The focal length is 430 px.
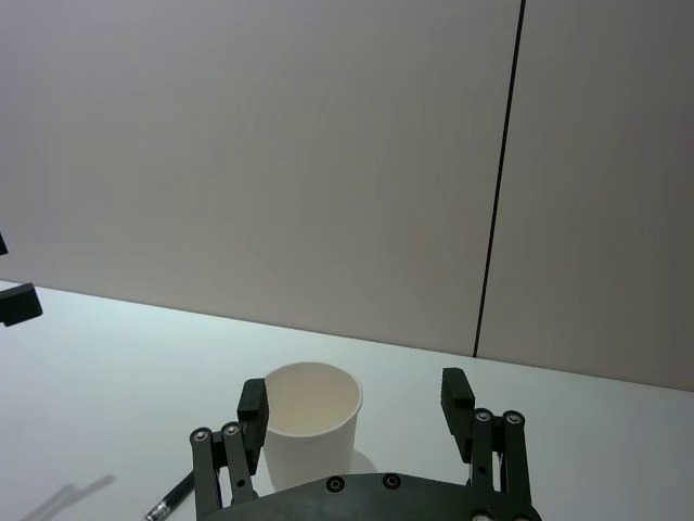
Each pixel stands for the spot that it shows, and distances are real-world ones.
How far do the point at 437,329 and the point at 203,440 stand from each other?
0.482m

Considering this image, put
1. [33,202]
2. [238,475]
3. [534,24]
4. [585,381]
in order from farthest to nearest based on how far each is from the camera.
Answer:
1. [33,202]
2. [585,381]
3. [534,24]
4. [238,475]

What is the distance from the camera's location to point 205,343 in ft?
2.030

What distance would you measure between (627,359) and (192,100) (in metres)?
0.639

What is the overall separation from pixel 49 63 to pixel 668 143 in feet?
2.500

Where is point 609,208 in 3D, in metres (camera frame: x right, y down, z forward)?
(0.285, -0.056, 0.458)

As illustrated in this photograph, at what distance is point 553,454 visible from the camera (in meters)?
0.442

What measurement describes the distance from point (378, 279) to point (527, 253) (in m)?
0.189

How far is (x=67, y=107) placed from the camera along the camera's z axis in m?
0.606

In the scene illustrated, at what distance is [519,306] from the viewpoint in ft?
1.757

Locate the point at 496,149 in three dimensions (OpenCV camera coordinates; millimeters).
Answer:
(165, -123, 468)

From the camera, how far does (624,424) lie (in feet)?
1.553

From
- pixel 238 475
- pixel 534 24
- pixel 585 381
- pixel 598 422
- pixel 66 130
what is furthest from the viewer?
pixel 66 130

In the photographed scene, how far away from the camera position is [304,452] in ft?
1.063

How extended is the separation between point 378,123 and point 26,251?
69.3cm

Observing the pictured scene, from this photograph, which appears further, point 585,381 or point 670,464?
point 585,381

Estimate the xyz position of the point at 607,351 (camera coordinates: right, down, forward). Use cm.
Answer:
(32.5, 11.2, 52.6)

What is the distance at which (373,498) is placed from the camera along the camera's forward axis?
0.320 feet

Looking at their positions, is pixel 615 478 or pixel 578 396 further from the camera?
pixel 578 396

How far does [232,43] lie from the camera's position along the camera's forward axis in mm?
504

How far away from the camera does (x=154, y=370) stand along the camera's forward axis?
1.853 feet

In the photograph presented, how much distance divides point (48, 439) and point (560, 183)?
0.629 meters

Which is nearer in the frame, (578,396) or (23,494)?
(23,494)
